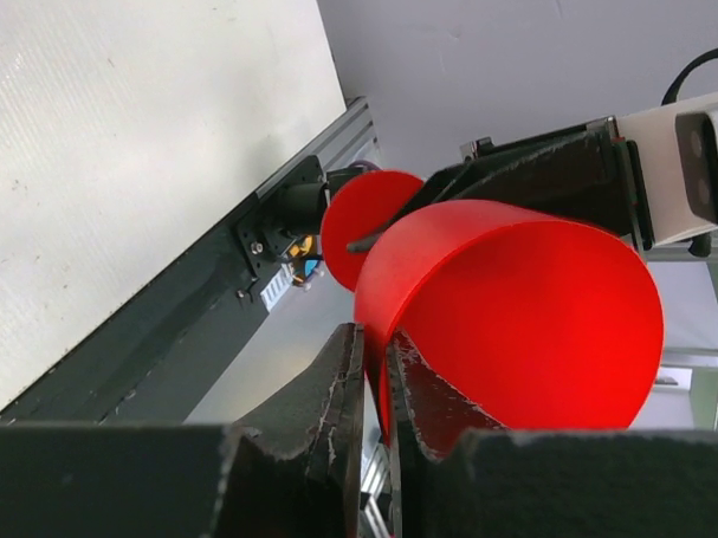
Taking the surface at [549, 329] as the closer one, how much farther is the surface at [304, 173]?
A: 49.7 centimeters
B: 27.0 centimeters

A: 49.7 centimeters

What's the camera's distance to the surface at [476, 368]?
A: 32.5 centimeters
B: 59.5 centimeters
C: 17.7 centimeters
D: 109.0 centimeters

C: 17.7 centimeters

Need the farther of the surface at [169, 386] and the surface at [58, 270] from the camera.
A: the surface at [58, 270]
B: the surface at [169, 386]

B: the surface at [169, 386]

What's the depth to the surface at [459, 296]?
A: 18.1 centimeters
B: 67.8 centimeters
C: 130.9 centimeters
D: 35.1 centimeters

A: 18.1 centimeters

So how far is the surface at [549, 329] from the surface at [476, 368]?
A: 7.8 centimeters
B: 4.7 centimeters
C: 2.8 centimeters

C: 2.8 centimeters

Tell me the distance from the camera to the surface at [382, 96].
A: 46.2 centimeters
B: 83.8 centimeters

B: 83.8 centimeters

how far is the surface at [169, 386] from the surface at [304, 173] in real life
A: 31.6 centimeters
B: 4.9 centimeters
C: 9.1 centimeters
D: 17.0 centimeters

A: 31.6 centimeters

